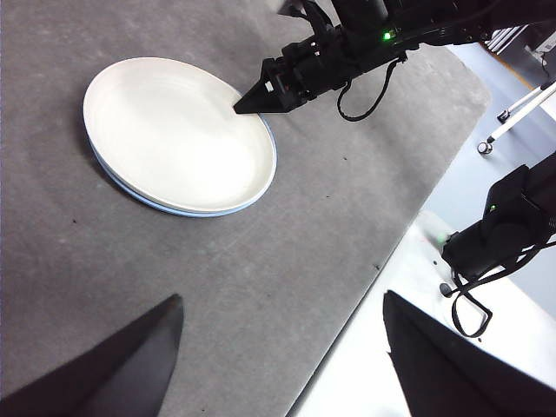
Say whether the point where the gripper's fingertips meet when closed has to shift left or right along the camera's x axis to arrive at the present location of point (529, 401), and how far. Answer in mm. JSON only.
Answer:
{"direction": "right", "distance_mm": 41}

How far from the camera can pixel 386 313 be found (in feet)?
0.386

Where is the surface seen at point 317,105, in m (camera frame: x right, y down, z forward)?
(0.049, -0.155, 0.590)

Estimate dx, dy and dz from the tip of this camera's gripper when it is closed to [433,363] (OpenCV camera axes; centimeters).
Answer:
(3.2, 0.5, -3.5)

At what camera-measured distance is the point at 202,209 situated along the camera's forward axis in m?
0.390

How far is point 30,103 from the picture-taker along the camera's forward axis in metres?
0.393

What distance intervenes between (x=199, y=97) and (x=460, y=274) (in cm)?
40.1

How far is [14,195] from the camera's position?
0.342 metres

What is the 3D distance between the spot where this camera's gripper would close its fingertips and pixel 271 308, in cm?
28.2

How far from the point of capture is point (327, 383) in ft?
1.253

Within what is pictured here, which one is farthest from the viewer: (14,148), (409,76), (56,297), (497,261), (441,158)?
(409,76)

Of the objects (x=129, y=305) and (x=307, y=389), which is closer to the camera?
(x=129, y=305)

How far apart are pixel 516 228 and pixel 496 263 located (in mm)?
55

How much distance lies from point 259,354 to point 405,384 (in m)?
0.283

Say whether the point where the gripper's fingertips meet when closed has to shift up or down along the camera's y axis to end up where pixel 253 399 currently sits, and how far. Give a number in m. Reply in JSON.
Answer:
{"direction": "down", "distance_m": 0.136}

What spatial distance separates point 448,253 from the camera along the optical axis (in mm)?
526

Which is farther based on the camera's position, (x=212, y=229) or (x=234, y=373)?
(x=212, y=229)

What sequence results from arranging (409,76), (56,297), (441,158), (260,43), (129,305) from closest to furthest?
(56,297), (129,305), (260,43), (441,158), (409,76)

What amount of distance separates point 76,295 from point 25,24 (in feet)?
1.047

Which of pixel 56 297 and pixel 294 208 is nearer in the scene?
pixel 56 297

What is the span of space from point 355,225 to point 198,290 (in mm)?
223

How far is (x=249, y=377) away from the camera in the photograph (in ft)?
1.158

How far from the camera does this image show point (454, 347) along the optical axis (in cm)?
8.7

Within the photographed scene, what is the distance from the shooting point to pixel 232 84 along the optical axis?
1.754 feet

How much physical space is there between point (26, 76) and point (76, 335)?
0.899ft

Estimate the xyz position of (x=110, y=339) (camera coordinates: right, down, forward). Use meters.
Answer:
(-0.041, 0.031, 0.093)

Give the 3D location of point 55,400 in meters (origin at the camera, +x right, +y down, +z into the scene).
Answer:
(-0.041, 0.034, 0.070)
